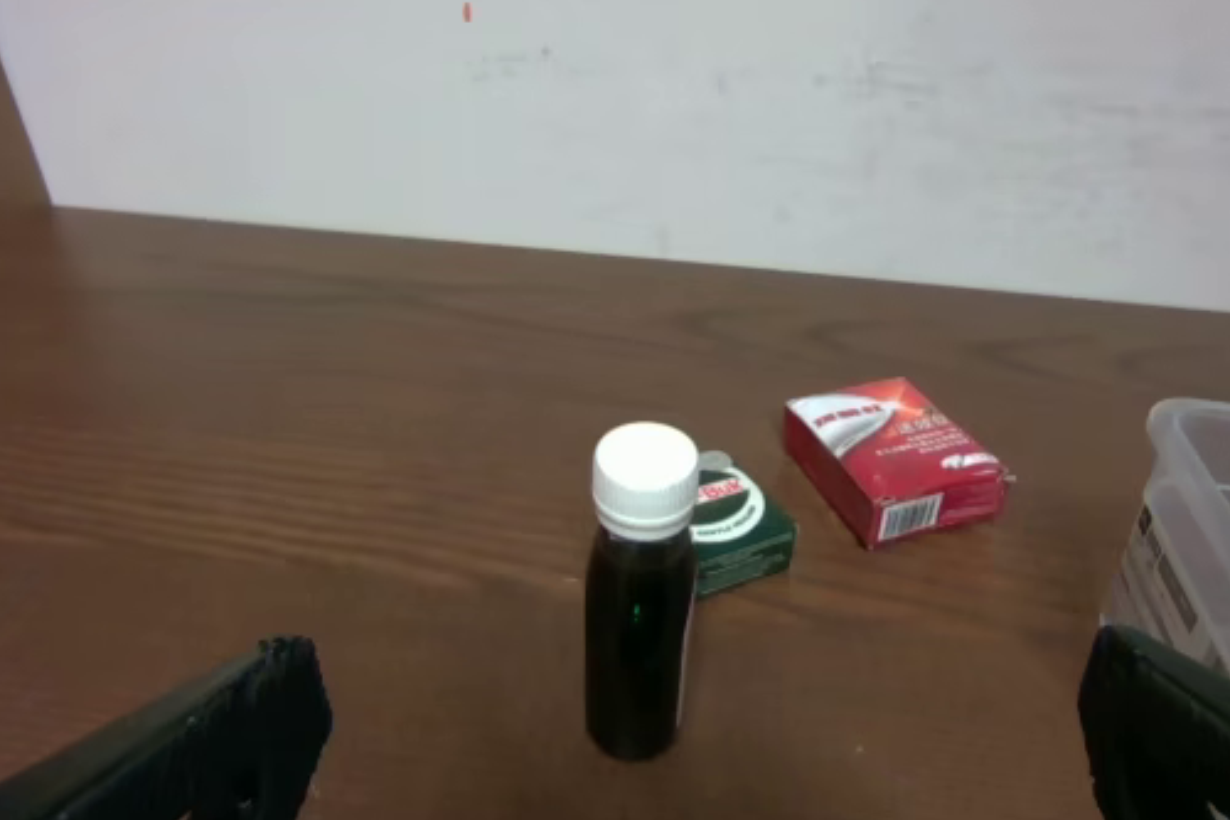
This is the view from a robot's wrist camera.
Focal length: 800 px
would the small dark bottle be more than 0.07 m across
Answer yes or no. No.
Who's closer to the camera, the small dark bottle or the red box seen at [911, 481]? small dark bottle
